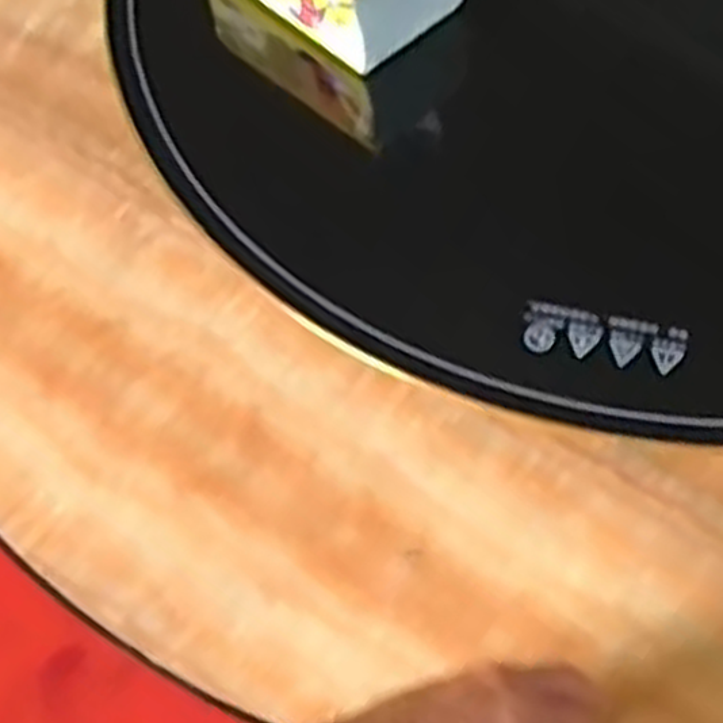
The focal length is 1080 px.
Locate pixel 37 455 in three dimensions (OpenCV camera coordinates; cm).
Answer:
(-17.6, 5.4, 61.2)

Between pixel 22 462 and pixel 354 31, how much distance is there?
1.012ft

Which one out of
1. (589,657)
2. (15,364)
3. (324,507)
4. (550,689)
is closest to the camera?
(550,689)

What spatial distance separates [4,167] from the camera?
28.54 inches

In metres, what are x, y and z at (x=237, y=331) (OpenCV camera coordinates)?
(-0.070, -0.016, 0.640)

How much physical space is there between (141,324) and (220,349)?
5.0 cm

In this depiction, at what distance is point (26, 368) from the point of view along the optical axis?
0.647 meters

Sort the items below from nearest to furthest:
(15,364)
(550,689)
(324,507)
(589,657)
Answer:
1. (550,689)
2. (589,657)
3. (324,507)
4. (15,364)

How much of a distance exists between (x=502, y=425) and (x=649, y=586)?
121 mm

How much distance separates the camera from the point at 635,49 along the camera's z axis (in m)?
1.036

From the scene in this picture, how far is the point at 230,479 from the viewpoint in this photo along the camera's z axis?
23.15 inches

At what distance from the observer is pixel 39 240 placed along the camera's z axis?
2.286ft

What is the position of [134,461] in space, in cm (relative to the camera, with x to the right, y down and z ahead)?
(-12.2, 5.6, 60.0)

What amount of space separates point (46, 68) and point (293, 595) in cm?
41.5

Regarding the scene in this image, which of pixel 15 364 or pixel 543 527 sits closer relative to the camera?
pixel 543 527

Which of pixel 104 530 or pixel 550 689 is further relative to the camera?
pixel 104 530

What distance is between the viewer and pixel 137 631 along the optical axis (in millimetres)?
547

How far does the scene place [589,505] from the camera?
551mm

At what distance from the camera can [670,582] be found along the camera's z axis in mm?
521

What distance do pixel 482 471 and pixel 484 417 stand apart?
3.5cm

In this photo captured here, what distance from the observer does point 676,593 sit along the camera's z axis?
0.517 meters

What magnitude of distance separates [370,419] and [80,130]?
0.291 meters

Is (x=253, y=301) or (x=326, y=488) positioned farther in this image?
(x=253, y=301)
